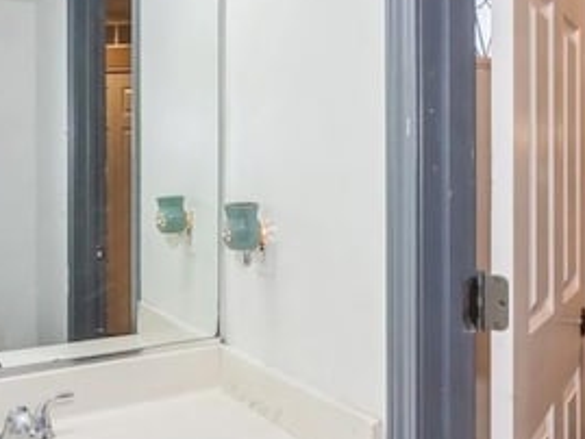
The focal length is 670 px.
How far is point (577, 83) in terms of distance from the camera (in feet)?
4.50

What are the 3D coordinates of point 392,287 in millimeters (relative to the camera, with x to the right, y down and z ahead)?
(156, 104, 1060)

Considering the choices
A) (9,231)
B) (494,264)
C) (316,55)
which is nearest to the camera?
(494,264)

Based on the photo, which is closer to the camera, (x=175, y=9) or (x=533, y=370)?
(x=533, y=370)

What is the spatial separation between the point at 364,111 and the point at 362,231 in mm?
202

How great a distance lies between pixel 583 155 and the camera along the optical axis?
6.69 feet

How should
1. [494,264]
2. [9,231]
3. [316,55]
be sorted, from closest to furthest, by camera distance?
[494,264]
[316,55]
[9,231]

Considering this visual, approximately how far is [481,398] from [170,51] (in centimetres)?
115

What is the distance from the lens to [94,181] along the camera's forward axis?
1.62 meters

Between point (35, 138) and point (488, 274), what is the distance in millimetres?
1038

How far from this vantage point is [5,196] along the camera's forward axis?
1.49 metres

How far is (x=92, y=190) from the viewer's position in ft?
5.33

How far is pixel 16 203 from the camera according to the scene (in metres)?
1.50

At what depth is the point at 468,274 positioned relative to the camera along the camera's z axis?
1072 millimetres

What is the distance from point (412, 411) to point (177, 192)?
859mm

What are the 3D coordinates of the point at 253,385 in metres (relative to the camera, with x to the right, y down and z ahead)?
(-0.08, 0.34, 1.45)

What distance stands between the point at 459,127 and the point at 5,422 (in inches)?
39.1

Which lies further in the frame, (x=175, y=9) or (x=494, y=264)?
(x=175, y=9)

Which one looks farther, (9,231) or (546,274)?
(9,231)

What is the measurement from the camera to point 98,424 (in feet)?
4.59

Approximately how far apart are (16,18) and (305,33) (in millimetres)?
685

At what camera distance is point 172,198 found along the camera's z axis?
169 cm

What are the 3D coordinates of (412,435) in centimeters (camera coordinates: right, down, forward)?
(18, 33, 107)
